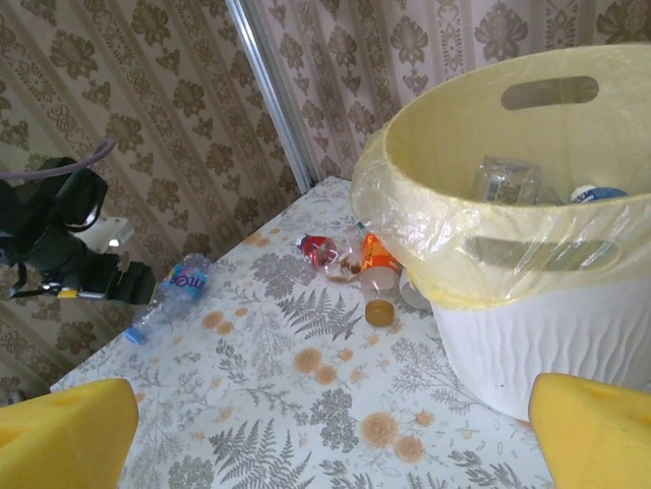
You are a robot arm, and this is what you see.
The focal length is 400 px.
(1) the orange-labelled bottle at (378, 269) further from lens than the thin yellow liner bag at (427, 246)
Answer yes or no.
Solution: Yes.
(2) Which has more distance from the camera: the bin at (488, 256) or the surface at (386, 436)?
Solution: The surface at (386, 436), it's more distant.
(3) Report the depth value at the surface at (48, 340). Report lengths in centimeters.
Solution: Depth: 71.5cm.
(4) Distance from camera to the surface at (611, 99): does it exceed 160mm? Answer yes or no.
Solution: Yes.
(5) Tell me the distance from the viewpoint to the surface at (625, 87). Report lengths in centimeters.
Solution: That's 36.7cm.
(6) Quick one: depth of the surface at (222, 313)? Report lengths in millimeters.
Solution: It's roughly 699mm from the lens.
